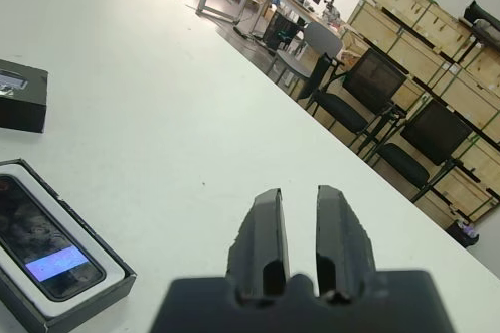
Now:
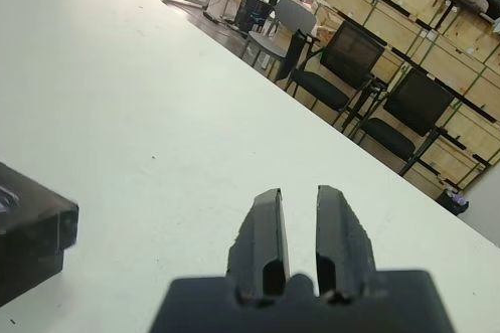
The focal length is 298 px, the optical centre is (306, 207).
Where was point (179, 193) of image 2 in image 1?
[225, 220]
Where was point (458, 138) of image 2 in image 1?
[473, 170]
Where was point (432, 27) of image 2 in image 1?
[454, 61]
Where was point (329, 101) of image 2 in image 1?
[348, 123]
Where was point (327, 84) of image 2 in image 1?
[347, 106]
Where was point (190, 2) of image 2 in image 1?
[222, 16]
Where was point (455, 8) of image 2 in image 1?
[479, 45]
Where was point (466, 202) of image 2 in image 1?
[476, 235]
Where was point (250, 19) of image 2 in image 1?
[277, 37]
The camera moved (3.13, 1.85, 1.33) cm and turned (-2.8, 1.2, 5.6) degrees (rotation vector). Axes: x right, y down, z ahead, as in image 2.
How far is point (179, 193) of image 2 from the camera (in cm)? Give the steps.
In image 1: (225, 220)
Lens distortion: small
Corrected for the turn = (225, 220) rotated by (2.8, -1.2, -5.6) degrees = (219, 214)
Disparity in x = 219 - 179 = 40 px
Pixels from centre = 219 - 306 = -87 px
Depth = (focal length × move right - pixels from centre × move ahead) / disparity = (298 × 3.13 - (-87) × 1.33) / 40 = (932.74 - (-115.71)) / 40 = 1048.45 / 40 = 26.2 cm
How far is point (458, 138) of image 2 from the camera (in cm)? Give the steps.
In image 1: (473, 170)
Lens distortion: small
Corrected for the turn = (473, 170) rotated by (2.8, -1.2, -5.6) degrees = (461, 140)
Disparity in x = 461 - 458 = 3 px, too small to triangulate
Depth ≈ 272.7 cm
